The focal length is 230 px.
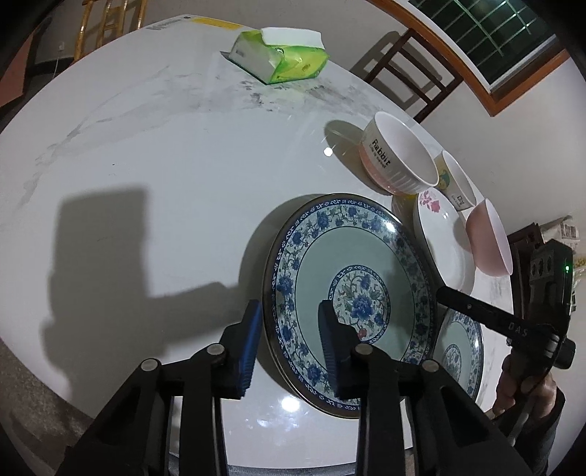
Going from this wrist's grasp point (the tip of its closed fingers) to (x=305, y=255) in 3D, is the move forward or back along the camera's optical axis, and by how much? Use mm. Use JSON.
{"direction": "forward", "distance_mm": 43}

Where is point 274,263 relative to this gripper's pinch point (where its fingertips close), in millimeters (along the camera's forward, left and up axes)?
(16, 11, 25)

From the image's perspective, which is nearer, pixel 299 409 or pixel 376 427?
pixel 376 427

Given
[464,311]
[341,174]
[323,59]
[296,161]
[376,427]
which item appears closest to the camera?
[376,427]

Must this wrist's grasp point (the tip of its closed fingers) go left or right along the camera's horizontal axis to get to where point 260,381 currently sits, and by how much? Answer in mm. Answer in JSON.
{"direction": "left", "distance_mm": 21}

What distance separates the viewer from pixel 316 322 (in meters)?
0.162

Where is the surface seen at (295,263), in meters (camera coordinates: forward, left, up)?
(0.165, -0.003, -0.010)

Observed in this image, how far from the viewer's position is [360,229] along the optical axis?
0.208 m

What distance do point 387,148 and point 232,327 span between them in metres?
0.214

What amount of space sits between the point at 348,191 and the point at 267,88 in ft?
0.609

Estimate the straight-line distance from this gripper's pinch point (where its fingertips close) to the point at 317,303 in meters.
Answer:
0.043

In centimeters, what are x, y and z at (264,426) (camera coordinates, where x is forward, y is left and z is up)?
(12.4, 2.0, -12.8)

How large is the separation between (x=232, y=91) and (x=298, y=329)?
0.273 m

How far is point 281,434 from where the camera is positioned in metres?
0.125

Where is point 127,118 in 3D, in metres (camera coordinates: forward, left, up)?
(0.154, 0.167, 0.133)

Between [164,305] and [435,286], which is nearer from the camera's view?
[164,305]

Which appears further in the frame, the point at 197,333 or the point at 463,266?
the point at 463,266

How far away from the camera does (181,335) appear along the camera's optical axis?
12.6 centimetres

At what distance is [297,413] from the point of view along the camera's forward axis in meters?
0.137

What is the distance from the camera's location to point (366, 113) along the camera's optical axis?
345 millimetres

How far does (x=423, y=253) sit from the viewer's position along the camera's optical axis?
22.7 centimetres

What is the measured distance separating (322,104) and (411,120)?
1.132 ft

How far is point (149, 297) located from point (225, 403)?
0.285 feet

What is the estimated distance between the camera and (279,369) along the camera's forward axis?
0.412 feet

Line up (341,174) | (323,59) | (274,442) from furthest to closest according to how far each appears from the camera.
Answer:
(323,59)
(341,174)
(274,442)

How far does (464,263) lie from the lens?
0.289 meters

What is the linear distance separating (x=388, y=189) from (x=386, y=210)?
0.041m
